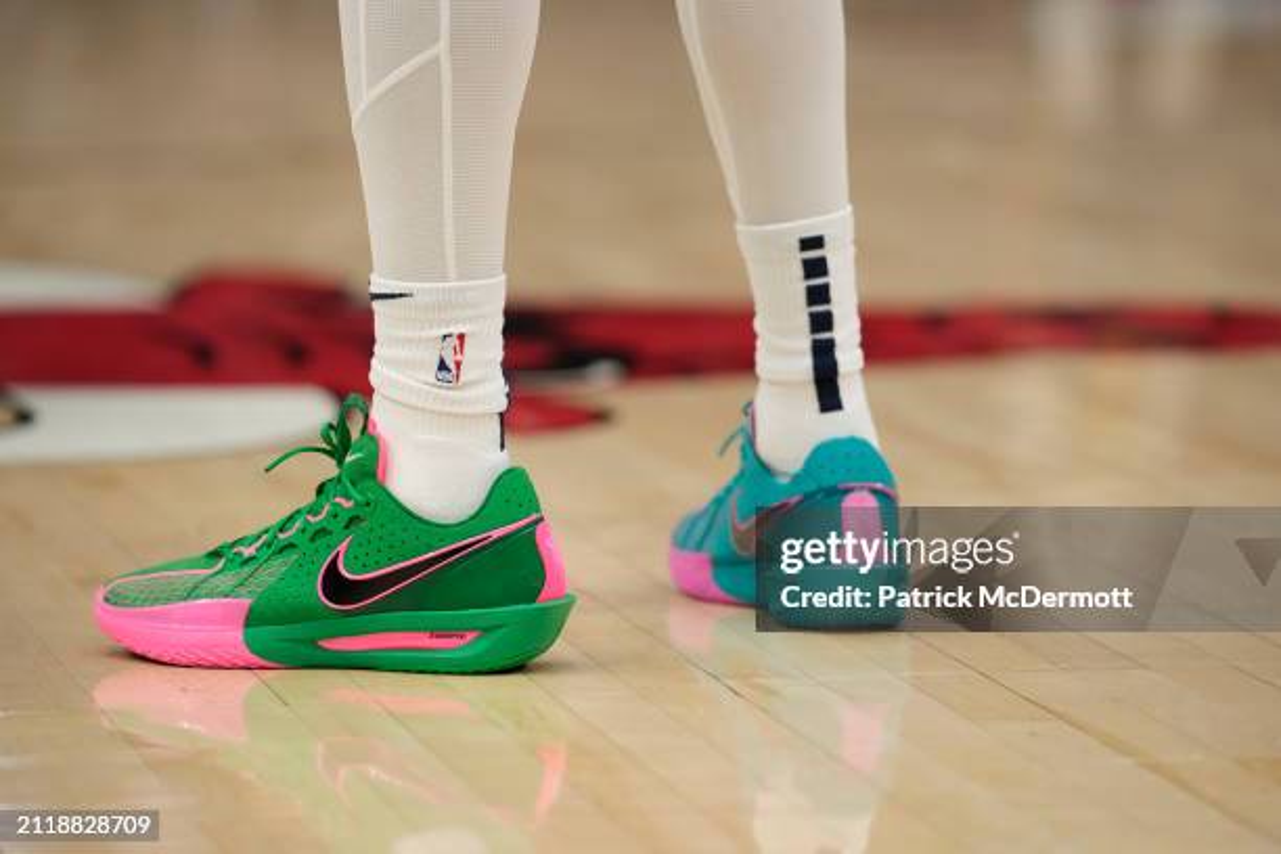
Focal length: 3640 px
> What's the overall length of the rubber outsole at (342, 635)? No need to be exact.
0.3 meters
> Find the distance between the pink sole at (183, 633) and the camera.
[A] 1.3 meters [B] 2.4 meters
[B]
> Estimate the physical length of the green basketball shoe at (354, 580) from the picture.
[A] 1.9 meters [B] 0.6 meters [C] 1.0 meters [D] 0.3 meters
[D]
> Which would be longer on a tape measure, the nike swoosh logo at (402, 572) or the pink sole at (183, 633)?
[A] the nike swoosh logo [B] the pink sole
[A]
